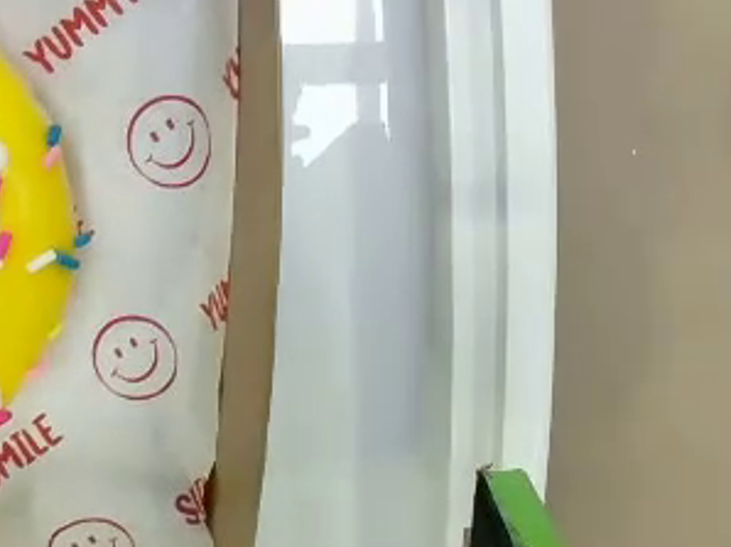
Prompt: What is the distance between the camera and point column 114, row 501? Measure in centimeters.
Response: Estimated at 18.1 cm.

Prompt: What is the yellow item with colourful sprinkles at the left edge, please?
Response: It appears to be part of a yellow iced donut.

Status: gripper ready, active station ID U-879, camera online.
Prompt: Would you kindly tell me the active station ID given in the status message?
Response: U-879

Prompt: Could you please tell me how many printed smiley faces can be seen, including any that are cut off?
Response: Three smiley faces can be seen, one of them cut off at the bottom.

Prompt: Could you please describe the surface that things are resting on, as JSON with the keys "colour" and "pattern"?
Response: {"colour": "brownish tan", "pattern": "plain"}

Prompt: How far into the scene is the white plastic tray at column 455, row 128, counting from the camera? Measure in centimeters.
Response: The white plastic tray at column 455, row 128 sits about 15.3 cm away.

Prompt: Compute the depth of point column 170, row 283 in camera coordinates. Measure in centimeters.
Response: It's 17.2 cm away.

